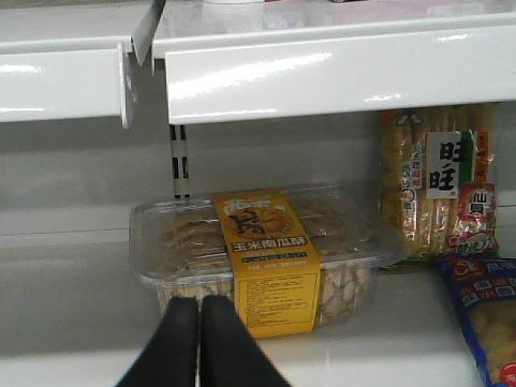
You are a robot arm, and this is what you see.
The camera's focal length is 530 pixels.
Q1. Judging by the image, how wide do you think the yellow label at [274, 256] is? A rough figure will do. Write numbers in words.
A1. seven centimetres

Q2. Report the depth value at the blue snack bag. A rough figure will do. Write numbers in words.
A2. forty-eight centimetres

Q3. How far from the camera would you say the yellow label at [274, 256] is? A rough figure will do. Write numbers in words.
A3. forty-four centimetres

Q4. Need to know how long the yellow label at [274, 256] is before moving on. A rough figure will do. Write numbers in words.
A4. fifteen centimetres

